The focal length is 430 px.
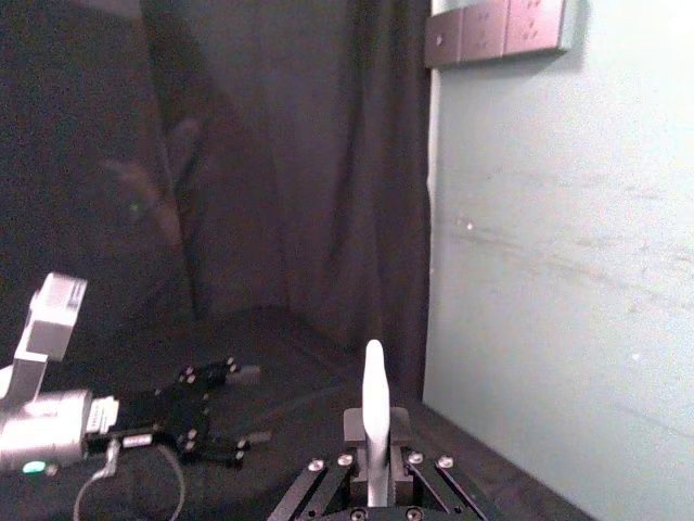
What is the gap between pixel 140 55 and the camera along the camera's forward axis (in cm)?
68.0

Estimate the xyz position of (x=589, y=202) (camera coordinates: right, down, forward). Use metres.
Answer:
(0.376, -0.091, 0.656)

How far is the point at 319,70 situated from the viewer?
79.3 cm

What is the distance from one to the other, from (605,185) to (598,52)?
0.190 m

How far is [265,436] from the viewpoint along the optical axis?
1.261 feet

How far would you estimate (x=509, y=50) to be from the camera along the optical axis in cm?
67.5

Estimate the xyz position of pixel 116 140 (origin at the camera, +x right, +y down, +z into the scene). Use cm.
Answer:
(-38.0, -20.0, 70.2)

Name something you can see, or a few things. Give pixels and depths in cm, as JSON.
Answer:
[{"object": "dark curtain", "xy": [272, 163], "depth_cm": 82.3}]

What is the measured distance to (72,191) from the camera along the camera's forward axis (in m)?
0.698

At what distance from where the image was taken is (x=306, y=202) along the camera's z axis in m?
0.867

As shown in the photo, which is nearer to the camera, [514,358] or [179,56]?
[179,56]

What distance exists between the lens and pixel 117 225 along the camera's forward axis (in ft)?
2.442

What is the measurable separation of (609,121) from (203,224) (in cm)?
69.6

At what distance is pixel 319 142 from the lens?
0.835 m

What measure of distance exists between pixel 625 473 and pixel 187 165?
904mm

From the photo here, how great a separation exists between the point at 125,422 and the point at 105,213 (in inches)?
18.88

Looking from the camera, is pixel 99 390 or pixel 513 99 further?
pixel 513 99
